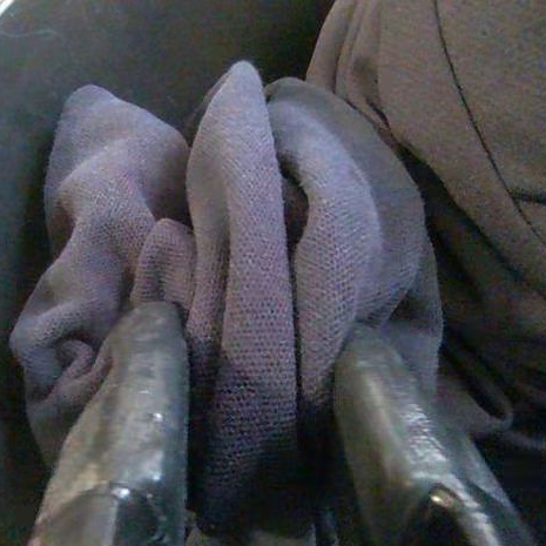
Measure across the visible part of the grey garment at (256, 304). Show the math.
Actual size ≈ 8.8 cm
Endpoints: (55, 260), (438, 344)
Size in the image = sqrt((438 - 55)^2 + (344 - 260)^2) = 392 px
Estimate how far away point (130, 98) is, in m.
0.167
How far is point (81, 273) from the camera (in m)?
0.107
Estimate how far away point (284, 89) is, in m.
0.120
